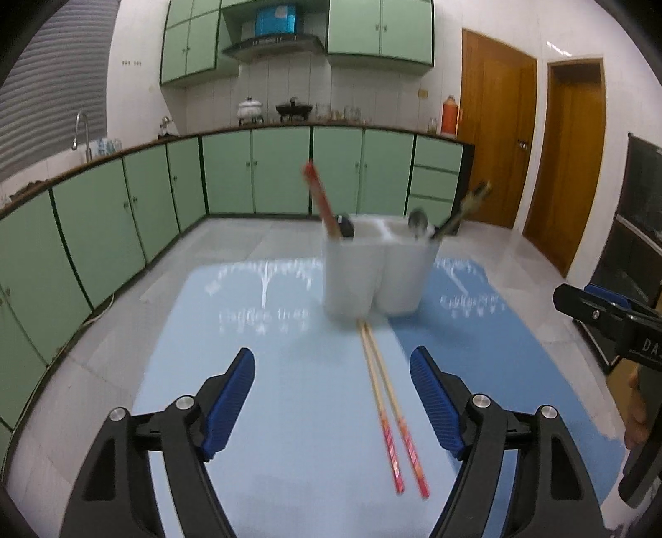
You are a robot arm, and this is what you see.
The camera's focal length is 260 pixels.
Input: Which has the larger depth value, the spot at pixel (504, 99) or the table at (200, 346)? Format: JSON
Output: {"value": "spot at pixel (504, 99)"}
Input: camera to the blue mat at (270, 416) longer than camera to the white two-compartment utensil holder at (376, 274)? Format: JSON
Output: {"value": false}
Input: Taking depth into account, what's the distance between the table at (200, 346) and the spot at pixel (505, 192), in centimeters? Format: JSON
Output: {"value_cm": 285}
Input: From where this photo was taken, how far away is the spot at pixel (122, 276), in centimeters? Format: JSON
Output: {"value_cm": 111}
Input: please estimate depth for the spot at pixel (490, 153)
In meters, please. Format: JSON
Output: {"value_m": 1.96}
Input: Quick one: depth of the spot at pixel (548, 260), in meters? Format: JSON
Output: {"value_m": 1.76}
